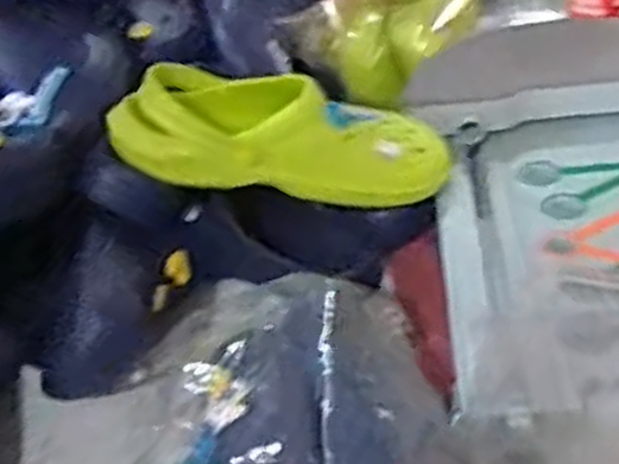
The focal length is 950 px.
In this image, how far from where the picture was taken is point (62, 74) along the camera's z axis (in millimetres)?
857

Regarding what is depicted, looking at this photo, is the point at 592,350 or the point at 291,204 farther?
the point at 291,204

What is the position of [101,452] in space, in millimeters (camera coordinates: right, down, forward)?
(-152, 162, 730)

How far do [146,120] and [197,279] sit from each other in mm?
168

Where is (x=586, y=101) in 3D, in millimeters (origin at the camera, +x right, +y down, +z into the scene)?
(272, -128, 909)

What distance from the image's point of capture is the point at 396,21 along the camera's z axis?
102.5 cm

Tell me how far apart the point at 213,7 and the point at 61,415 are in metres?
0.435

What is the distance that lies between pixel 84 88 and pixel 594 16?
2.052 feet

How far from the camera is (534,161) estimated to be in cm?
88.0

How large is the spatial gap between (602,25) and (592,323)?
1.908ft

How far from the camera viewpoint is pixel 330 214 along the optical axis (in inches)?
35.14

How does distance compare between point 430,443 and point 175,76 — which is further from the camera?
point 175,76

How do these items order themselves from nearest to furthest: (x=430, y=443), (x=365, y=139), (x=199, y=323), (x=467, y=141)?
(x=430, y=443) < (x=199, y=323) < (x=365, y=139) < (x=467, y=141)

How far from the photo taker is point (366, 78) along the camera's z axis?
3.373ft

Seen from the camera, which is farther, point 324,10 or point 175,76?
point 324,10

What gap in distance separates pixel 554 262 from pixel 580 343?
93mm

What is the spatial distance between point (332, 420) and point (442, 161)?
0.328m

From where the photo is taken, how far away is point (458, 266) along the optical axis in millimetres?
757

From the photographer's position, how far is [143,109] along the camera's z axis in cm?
79.4

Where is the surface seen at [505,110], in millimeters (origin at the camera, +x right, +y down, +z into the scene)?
(191, -118, 904)

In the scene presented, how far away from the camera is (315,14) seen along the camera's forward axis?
1.103 m

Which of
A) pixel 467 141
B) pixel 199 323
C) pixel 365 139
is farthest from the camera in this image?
pixel 467 141

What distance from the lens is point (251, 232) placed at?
2.876ft
